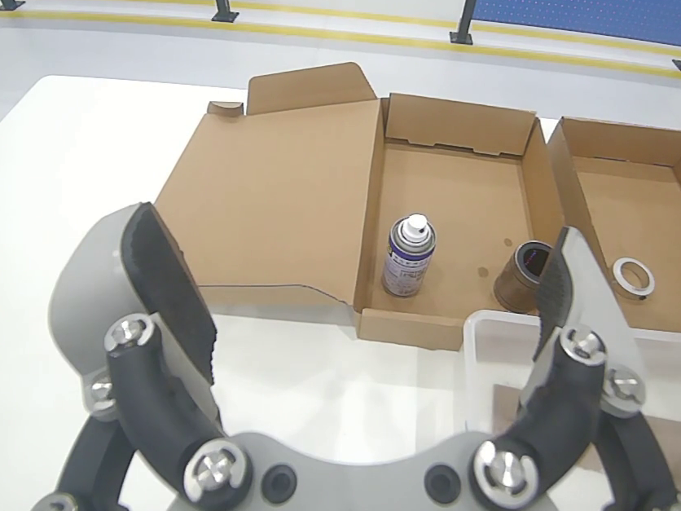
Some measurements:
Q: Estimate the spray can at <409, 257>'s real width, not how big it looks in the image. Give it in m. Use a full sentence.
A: A grasp on the spray can at <409, 257> requires a jaw opening of about 0.041 meters.
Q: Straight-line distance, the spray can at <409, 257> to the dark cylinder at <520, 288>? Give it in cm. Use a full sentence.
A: In the real scene, the spray can at <409, 257> and the dark cylinder at <520, 288> are separated by 12.5 centimeters, point to point.
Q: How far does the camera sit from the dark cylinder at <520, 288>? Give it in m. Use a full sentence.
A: From the viewpoint of this photo, the dark cylinder at <520, 288> is 0.390 meters away.
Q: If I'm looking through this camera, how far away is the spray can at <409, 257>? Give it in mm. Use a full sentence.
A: The distance between the lens and the spray can at <409, 257> is 359 millimeters.
